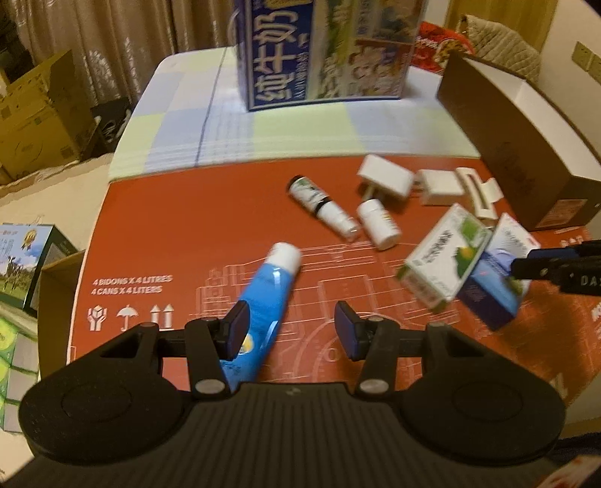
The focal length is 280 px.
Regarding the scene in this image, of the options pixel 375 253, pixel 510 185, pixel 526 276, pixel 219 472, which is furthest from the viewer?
pixel 510 185

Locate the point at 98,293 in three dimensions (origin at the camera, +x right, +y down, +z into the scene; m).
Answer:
(-0.195, 0.055, 0.228)

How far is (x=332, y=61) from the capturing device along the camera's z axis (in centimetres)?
35.1

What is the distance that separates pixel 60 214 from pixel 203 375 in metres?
0.841

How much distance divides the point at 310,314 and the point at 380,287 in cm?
7.0

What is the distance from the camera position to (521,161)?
0.281 m

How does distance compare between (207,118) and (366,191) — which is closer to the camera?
(366,191)

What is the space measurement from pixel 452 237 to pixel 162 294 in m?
0.283

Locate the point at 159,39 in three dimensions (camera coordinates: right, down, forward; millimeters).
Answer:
(-691, -1033, 1064)

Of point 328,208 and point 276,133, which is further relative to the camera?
point 276,133

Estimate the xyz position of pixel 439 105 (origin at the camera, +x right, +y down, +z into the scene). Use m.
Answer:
(0.290, -0.263, 0.454)

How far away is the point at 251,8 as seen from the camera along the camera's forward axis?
25.3cm

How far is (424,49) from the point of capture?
51.6 centimetres

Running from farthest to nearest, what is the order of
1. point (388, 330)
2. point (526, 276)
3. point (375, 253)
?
point (375, 253)
point (526, 276)
point (388, 330)

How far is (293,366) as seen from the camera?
0.207m

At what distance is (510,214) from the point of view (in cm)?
31.1

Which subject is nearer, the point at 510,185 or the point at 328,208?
the point at 328,208

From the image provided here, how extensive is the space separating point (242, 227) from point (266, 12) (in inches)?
10.62

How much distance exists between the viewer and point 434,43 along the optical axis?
1.629 feet

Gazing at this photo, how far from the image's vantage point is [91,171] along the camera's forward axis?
27.37 inches

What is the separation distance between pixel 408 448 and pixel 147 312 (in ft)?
0.793

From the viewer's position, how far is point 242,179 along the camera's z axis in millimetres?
318

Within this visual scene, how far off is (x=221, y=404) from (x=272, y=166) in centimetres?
30.5
